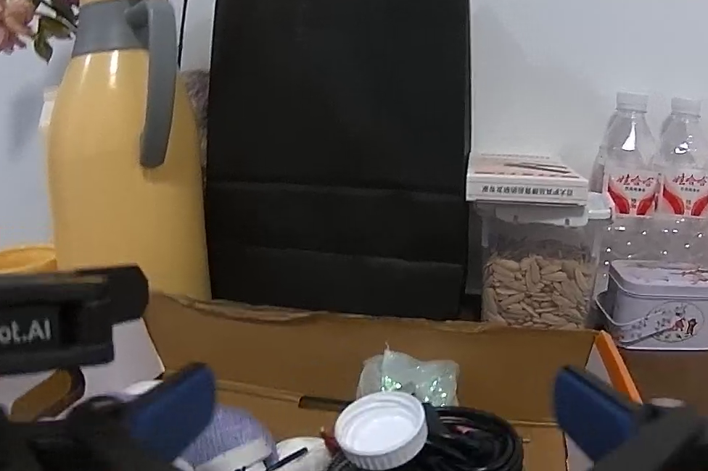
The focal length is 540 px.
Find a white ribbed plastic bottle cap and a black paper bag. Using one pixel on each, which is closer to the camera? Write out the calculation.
White ribbed plastic bottle cap: at (379, 430), depth ~ 16.8 cm
Black paper bag: at (339, 109), depth ~ 47.9 cm
Comparison: 16.8 < 47.9
Answer: white ribbed plastic bottle cap
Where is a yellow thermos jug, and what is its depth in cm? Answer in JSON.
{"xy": [121, 135], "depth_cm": 37.0}
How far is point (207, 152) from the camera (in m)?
0.516
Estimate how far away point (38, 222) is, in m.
0.719
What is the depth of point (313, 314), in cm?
34.2
